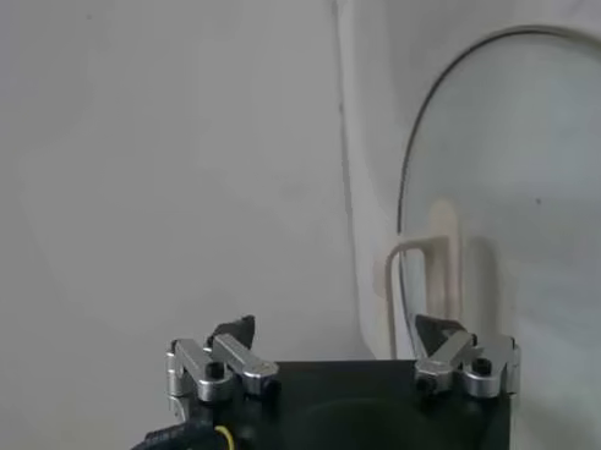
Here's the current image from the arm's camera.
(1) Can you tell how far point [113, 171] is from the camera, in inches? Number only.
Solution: 21.6
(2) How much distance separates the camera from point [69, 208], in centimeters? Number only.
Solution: 54.5
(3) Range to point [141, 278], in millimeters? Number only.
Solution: 567
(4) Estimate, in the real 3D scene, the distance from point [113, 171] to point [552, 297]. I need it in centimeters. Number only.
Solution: 52.7
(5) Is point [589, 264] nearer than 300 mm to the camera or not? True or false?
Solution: true
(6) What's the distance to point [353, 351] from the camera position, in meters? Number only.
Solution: 0.620
